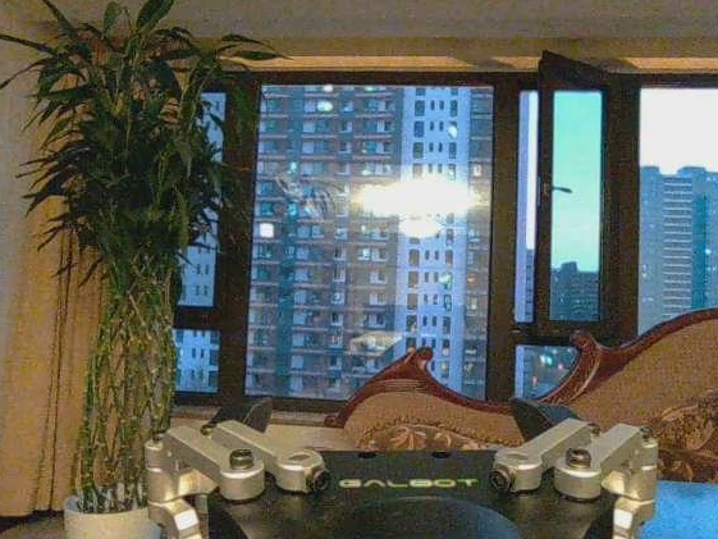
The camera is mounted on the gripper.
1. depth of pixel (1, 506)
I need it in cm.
201.9 cm.
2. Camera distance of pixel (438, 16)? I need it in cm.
Around 206.2 cm.
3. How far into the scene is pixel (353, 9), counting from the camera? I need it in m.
Maybe 2.031 m.
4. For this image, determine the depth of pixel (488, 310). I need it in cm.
Close to 250.7 cm.
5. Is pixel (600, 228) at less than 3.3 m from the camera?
Yes.
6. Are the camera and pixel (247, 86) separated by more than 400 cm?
No.
